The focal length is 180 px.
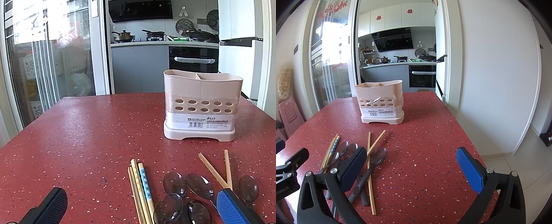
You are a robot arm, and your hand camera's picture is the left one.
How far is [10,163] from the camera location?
0.307m

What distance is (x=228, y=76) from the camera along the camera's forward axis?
35.6 cm

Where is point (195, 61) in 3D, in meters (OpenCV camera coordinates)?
(0.641, -0.596, 1.923)

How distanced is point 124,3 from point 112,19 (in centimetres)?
30.5

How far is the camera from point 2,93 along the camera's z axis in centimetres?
90.9

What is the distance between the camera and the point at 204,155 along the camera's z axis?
0.305 meters

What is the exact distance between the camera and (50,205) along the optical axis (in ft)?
0.251

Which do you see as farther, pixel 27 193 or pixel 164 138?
pixel 164 138

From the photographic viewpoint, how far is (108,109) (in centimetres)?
55.8

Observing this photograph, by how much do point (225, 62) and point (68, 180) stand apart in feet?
4.243

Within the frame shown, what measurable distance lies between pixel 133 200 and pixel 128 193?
1.5 centimetres

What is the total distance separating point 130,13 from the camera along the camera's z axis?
2328mm

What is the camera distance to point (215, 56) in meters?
1.884

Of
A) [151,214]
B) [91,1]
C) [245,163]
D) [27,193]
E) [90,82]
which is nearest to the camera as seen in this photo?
[151,214]

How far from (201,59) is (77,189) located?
199.1 centimetres

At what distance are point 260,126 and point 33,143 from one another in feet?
1.923

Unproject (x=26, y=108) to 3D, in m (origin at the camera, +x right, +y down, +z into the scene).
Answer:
(-0.714, -0.043, 0.996)

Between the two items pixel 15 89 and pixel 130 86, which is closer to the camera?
pixel 15 89

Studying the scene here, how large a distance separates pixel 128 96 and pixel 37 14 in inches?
25.67

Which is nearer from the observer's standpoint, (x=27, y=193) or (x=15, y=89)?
(x=27, y=193)

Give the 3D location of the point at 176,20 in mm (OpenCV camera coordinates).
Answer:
(520, -1317, 2274)

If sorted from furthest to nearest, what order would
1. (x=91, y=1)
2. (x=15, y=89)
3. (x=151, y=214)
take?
(x=15, y=89) > (x=91, y=1) > (x=151, y=214)

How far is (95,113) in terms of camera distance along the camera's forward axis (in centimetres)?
53.3
